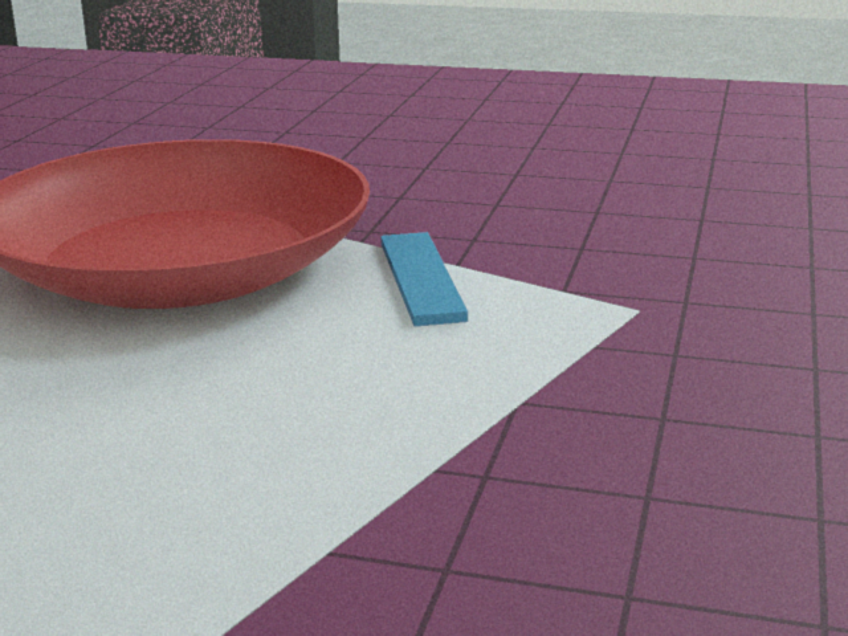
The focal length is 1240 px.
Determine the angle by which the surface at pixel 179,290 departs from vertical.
Roughly 45 deg.
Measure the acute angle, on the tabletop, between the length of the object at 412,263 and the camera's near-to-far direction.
Roughly 10 deg.
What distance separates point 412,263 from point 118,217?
Roughly 5 inches.
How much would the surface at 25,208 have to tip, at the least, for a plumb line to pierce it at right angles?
Roughly 45 deg.
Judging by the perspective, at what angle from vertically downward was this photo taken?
Roughly 66 deg.
